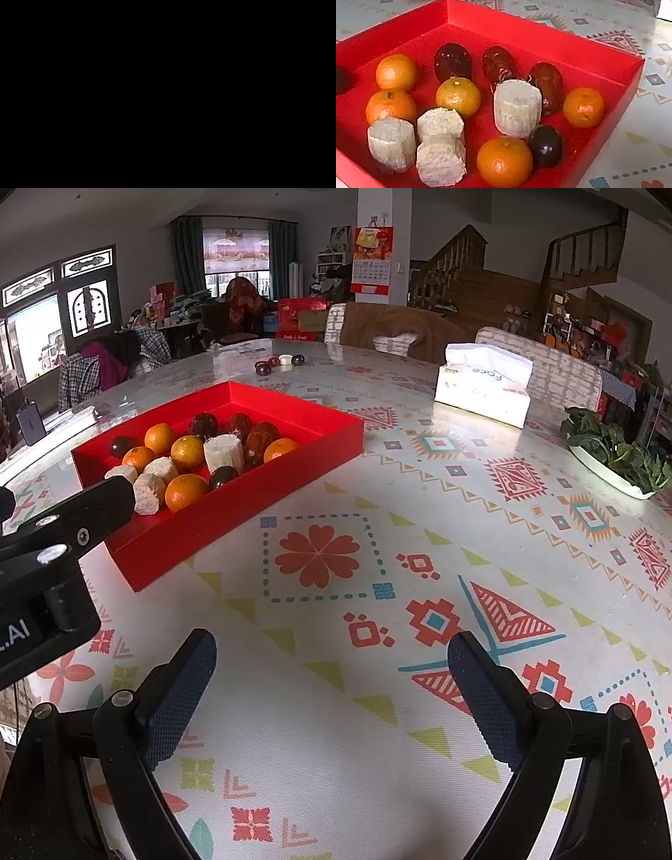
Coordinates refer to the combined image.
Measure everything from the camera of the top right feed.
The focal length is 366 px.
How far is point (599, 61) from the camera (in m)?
0.323
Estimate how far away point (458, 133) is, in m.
0.232
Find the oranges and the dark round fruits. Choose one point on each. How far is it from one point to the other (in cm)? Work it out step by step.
Oranges: pixel (505, 162), depth ≈ 20.8 cm
Dark round fruits: pixel (546, 146), depth ≈ 22.2 cm
Gap across the image ≈ 2.7 cm
Depth gap = 22.2 − 20.8 = 1.4 cm
Distance = √(gap across the image² + depth gap²) = √(2.7² + 1.4²) = 3.0 cm
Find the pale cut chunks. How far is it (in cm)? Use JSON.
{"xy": [441, 159], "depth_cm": 21.0}
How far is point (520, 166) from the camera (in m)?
0.208
